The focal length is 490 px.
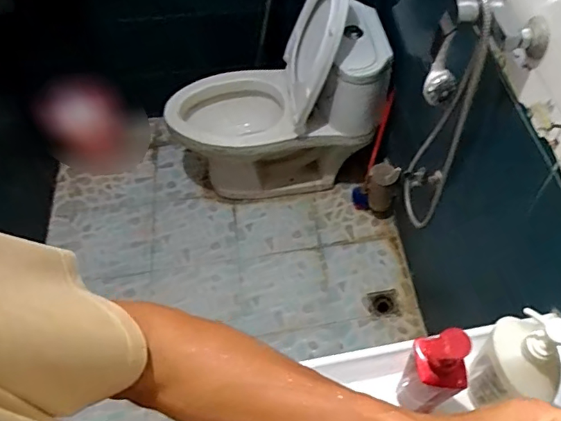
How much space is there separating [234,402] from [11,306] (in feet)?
0.555

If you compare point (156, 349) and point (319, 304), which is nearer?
point (156, 349)

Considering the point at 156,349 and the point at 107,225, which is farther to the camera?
the point at 107,225

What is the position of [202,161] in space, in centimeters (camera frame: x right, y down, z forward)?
(-29.4, -18.9, 199.8)

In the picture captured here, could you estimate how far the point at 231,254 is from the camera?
181.7cm

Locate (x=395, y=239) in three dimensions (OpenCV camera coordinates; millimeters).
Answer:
(428, 108, 1788)

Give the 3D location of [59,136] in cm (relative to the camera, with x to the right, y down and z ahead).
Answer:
(-78.3, -26.7, 192.4)

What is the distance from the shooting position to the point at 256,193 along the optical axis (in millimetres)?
1934

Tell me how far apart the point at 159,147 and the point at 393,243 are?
1.025 meters

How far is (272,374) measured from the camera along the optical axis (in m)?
0.393

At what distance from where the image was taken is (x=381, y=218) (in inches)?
72.92

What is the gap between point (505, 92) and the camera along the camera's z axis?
34.64 inches

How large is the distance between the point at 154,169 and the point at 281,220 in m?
0.553

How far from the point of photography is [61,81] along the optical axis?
6.635ft

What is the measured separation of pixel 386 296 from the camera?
5.473 ft

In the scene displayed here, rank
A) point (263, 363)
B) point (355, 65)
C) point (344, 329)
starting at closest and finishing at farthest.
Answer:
1. point (263, 363)
2. point (355, 65)
3. point (344, 329)

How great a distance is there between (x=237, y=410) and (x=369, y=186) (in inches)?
57.85

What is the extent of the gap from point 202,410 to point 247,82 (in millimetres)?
1507

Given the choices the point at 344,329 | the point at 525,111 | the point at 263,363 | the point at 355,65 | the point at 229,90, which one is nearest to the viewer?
the point at 263,363

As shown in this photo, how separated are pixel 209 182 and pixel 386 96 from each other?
0.815m

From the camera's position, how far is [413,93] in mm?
1451

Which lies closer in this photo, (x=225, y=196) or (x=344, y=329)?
(x=344, y=329)

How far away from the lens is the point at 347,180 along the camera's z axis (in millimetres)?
1903
